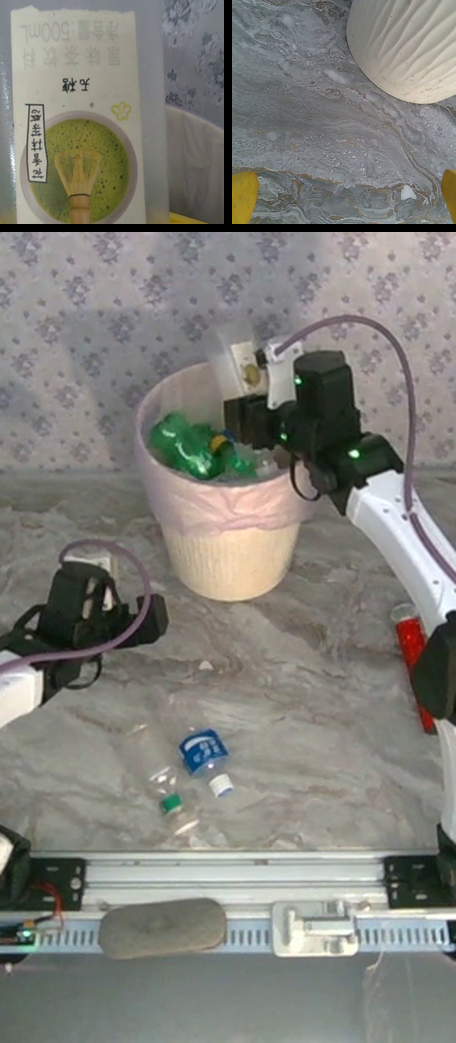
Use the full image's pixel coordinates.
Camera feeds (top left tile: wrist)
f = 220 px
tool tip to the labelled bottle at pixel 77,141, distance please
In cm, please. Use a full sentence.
Right now, the labelled bottle at pixel 77,141 is 4.9 cm from the gripper tips.

